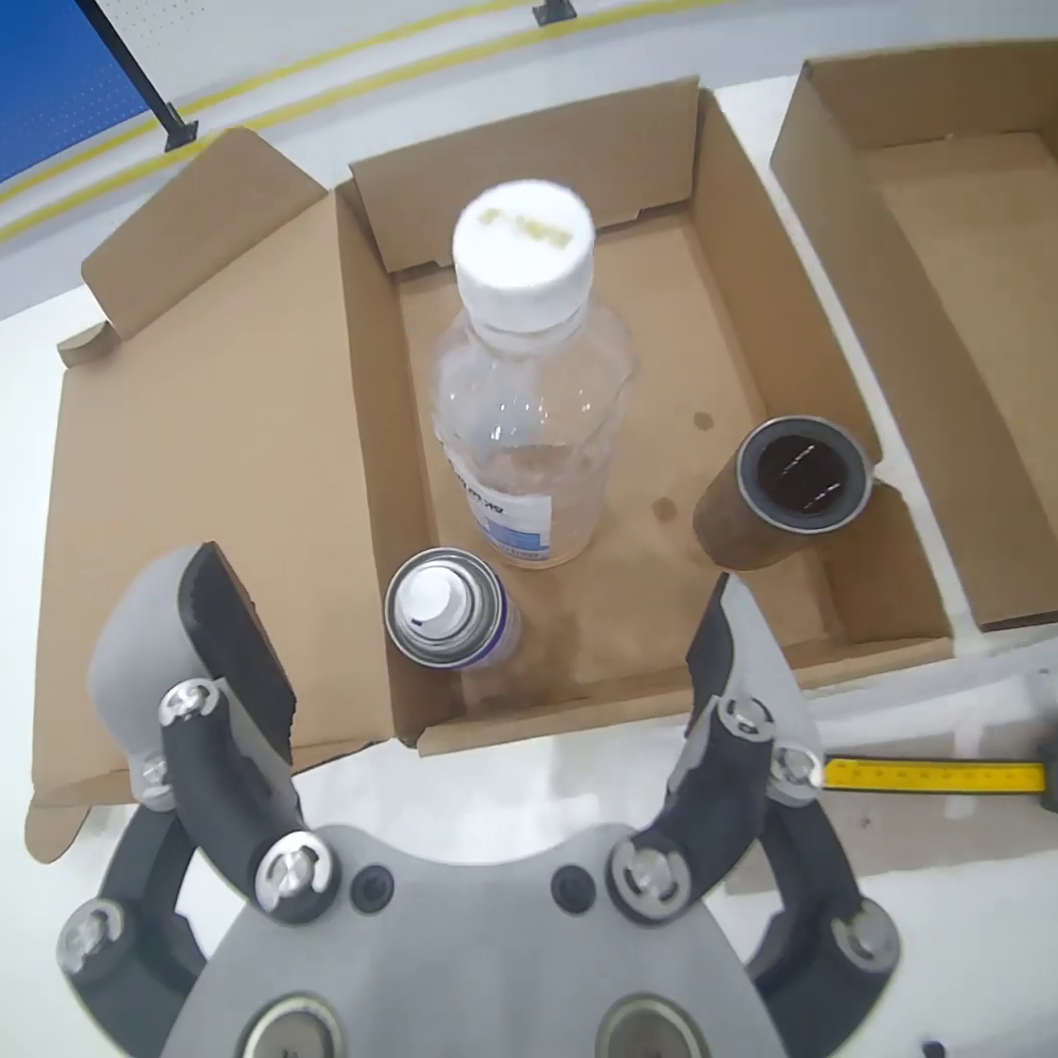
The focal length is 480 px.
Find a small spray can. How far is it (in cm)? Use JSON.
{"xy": [445, 613], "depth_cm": 15.6}
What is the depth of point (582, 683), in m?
0.25
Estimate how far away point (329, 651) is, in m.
0.21
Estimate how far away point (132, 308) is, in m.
0.33
